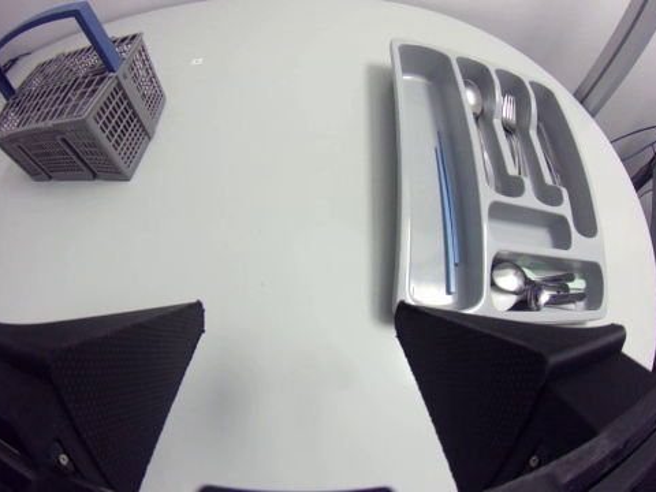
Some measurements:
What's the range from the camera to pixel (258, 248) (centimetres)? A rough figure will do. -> About 29 centimetres.
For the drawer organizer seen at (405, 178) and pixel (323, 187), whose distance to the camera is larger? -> Pixel (323, 187), I'd say.
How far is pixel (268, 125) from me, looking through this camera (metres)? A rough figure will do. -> About 0.35 metres.
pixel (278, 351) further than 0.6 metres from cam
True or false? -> False.
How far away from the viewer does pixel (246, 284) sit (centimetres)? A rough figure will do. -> Estimated at 28 centimetres.
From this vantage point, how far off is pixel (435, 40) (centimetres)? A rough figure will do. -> I'd estimate 45 centimetres.
